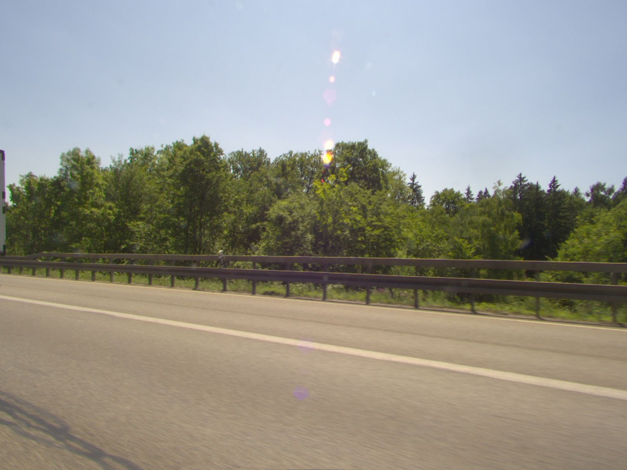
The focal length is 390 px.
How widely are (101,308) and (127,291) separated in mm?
3634

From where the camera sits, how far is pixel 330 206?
2110cm

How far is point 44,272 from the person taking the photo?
21.1 meters

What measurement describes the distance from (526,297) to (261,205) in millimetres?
19931

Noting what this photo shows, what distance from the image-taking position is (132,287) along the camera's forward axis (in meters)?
13.7

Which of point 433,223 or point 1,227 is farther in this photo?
point 433,223

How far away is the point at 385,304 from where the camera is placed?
34.5 feet

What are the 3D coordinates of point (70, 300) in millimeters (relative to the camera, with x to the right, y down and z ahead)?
(-6552, 1710, 10347)

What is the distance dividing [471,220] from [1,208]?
32.1m

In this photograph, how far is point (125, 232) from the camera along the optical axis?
3043 cm

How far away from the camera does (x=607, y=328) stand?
7.38m

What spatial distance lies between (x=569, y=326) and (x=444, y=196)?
49.6 metres

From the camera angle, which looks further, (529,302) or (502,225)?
(502,225)

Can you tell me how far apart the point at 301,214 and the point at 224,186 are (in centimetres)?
653

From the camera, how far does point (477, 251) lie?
3263 centimetres

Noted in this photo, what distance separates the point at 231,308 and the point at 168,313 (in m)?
1.42

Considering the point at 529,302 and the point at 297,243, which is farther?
the point at 297,243

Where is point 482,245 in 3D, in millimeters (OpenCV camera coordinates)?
(16019, 932, 36535)

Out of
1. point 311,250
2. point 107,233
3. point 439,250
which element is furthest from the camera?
point 439,250

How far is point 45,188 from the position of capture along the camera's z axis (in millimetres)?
33926

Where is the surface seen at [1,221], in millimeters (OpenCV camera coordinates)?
(-8102, -334, 10010)

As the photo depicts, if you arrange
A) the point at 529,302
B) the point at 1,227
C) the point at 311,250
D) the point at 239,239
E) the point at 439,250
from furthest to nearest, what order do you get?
the point at 439,250 → the point at 239,239 → the point at 311,250 → the point at 1,227 → the point at 529,302

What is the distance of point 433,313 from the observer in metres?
8.48
